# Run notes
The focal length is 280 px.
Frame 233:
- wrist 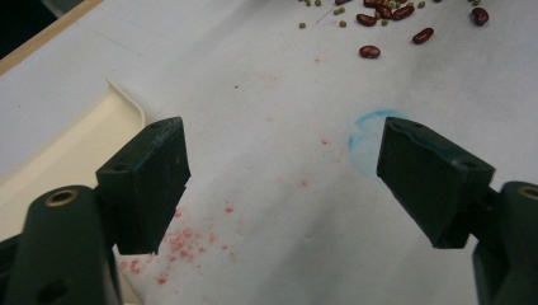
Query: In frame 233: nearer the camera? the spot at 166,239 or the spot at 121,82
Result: spot at 166,239
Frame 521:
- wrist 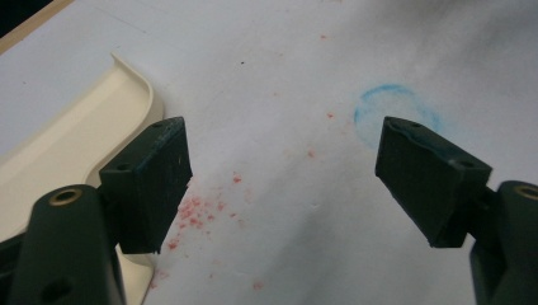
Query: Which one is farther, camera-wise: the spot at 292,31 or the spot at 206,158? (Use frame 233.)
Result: spot at 292,31
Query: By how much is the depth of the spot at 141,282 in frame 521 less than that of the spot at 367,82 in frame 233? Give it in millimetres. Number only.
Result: 40
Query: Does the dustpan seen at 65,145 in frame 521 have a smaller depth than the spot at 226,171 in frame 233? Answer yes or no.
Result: No
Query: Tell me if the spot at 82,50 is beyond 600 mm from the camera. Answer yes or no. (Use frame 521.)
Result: No
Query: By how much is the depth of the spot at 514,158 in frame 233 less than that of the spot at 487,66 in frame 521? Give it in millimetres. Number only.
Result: 25
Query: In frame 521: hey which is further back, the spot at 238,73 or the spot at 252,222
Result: spot at 238,73
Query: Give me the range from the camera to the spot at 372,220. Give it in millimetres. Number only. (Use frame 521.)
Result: 137
